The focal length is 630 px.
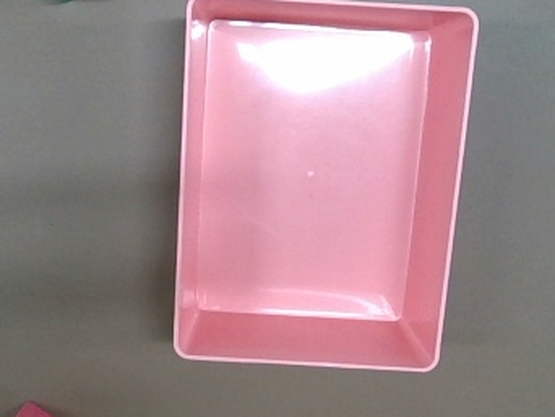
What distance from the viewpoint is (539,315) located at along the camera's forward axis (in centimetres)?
67.9

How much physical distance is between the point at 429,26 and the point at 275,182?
8.24 inches

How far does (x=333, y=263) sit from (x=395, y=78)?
19.7 cm

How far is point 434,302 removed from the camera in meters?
0.587

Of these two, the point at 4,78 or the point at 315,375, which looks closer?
the point at 4,78

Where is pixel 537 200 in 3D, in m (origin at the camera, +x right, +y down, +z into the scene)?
(0.266, -0.008, 0.654)

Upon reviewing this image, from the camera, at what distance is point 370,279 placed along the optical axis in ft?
2.180

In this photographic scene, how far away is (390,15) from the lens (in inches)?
21.83

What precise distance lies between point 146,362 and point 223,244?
0.517 feet

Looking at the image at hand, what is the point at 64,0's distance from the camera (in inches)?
23.54

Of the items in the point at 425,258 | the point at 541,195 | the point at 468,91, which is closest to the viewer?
the point at 468,91

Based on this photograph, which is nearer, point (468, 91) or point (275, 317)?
point (468, 91)

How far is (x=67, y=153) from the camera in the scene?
0.629m

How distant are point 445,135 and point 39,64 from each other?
0.397 metres

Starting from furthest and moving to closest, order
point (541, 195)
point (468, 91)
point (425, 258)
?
1. point (541, 195)
2. point (425, 258)
3. point (468, 91)

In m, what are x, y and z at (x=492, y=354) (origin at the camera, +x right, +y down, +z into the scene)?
(0.231, 0.157, 0.687)

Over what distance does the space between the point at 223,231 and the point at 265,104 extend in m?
0.137

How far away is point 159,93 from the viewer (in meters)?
0.619

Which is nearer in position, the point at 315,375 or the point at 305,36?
the point at 305,36

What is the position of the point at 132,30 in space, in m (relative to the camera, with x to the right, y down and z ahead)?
(-0.142, -0.175, 0.606)

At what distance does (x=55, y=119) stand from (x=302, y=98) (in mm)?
248

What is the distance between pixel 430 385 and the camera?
69.2cm

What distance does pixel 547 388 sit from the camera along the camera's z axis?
0.697m
